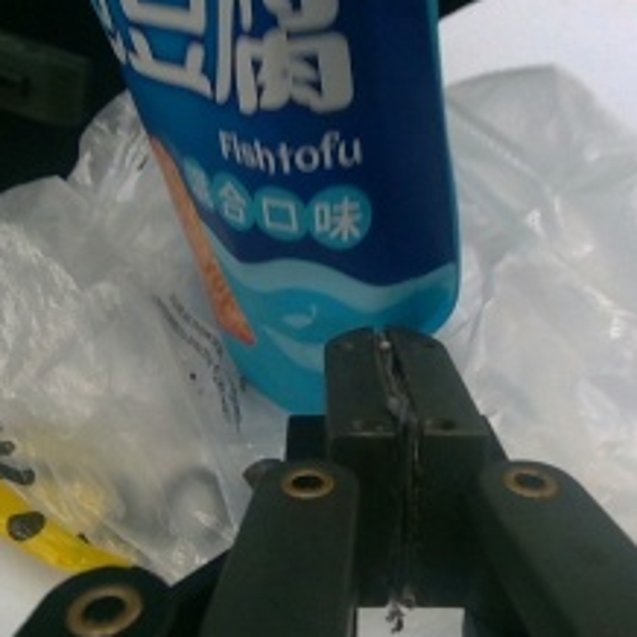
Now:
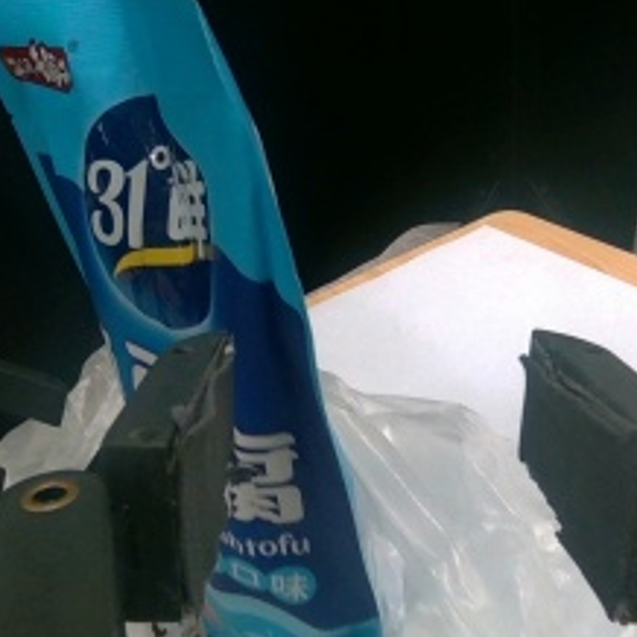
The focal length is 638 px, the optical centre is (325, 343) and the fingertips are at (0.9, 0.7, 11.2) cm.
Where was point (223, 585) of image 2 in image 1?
[252, 253]
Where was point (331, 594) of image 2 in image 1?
[391, 228]
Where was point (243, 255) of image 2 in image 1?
out of view
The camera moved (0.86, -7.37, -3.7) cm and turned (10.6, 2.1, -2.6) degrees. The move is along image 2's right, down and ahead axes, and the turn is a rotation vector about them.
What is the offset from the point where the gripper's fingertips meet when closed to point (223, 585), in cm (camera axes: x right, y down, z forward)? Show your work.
In image 1: (252, 253)
Lens distortion: small
Corrected for the turn = (252, 253) rotated by (-10.6, -2.1, 2.6) degrees = (230, 368)
Parallax in y = 368 - 585 = -217 px
Pixels from centre = 368 - 343 = 25 px
Depth = (focal length * move down - pixels from centre * move ahead) / parallax = (638 * (-7.37) - 25 * (-3.7)) / (-217) = (-4702.06 - (-92.5)) / (-217) = -4609.56 / (-217) = 21.2 cm
Right of the camera = (x - centre x) * depth / focal length = (223 - 325) * 21.2 / 638 = -3.4 cm
Down from the camera = (y - centre y) * depth / focal length = (585 - 343) * 21.2 / 638 = 8.0 cm
Offset = (right, down, depth) - fingertips = (-3.4, 8.0, 21.2) - (0.9, 0.7, 11.2) = (-4.3, 7.3, 10.0) cm
Between the fingers? no
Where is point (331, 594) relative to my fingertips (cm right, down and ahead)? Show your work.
In image 1: (391, 228)
Lens distortion: small
Corrected for the turn = (391, 228) rotated by (-10.6, -2.1, 2.6) degrees = (369, 350)
Parallax in y = 350 - 594 = -244 px
Pixels from centre = 350 - 343 = 7 px
Depth = (focal length * move down - pixels from centre * move ahead) / parallax = (638 * (-7.37) - 7 * (-3.7)) / (-244) = (-4702.06 - (-25.9)) / (-244) = -4676.16 / (-244) = 19.2 cm
Right of the camera = (x - centre x) * depth / focal length = (331 - 325) * 19.2 / 638 = 0.2 cm
Down from the camera = (y - centre y) * depth / focal length = (594 - 343) * 19.2 / 638 = 7.6 cm
Offset = (right, down, depth) - fingertips = (0.2, 7.6, 19.2) - (0.9, 0.7, 11.2) = (-0.7, 6.9, 8.0) cm
Between the fingers? no
